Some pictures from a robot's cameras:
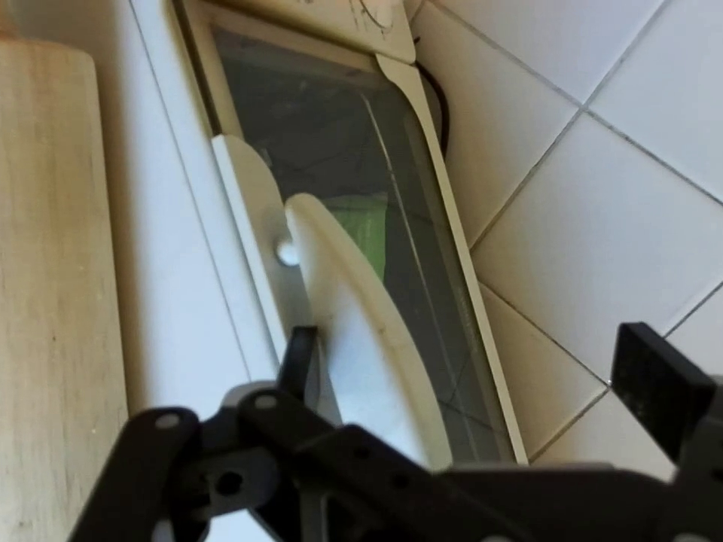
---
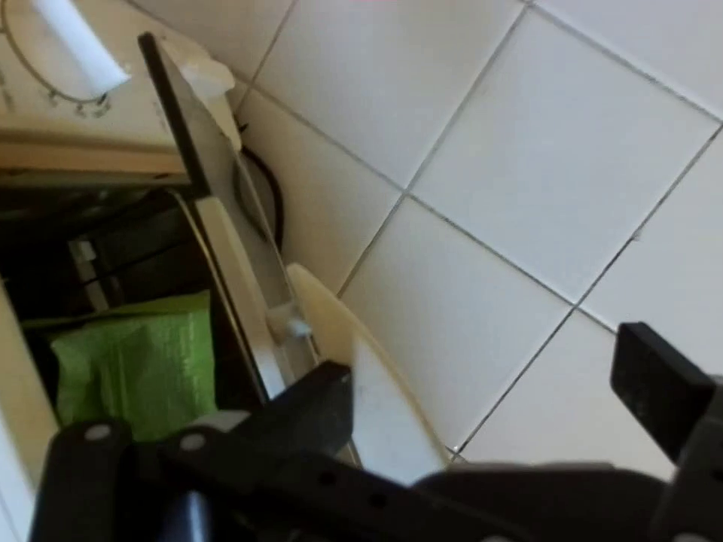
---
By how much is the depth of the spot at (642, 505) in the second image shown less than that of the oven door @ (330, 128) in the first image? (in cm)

14.7 centimetres

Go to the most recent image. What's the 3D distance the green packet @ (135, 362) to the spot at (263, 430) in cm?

18.4 centimetres

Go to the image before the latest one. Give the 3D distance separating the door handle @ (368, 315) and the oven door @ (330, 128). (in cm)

11.2 centimetres

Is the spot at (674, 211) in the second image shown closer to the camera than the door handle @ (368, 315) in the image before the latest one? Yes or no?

no

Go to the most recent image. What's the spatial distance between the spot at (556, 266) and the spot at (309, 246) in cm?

14.0 centimetres

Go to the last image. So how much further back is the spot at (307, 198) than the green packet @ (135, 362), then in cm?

5.9 centimetres

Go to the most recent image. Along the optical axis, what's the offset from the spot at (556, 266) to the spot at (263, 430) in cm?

-18.6 centimetres

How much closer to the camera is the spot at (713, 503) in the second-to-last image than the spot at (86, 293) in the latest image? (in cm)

24.5 centimetres

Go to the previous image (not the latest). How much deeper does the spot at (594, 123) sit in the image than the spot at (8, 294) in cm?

15.2 centimetres

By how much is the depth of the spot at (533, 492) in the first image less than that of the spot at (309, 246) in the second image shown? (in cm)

24.0 centimetres

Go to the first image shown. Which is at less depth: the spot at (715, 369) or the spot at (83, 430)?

the spot at (83, 430)

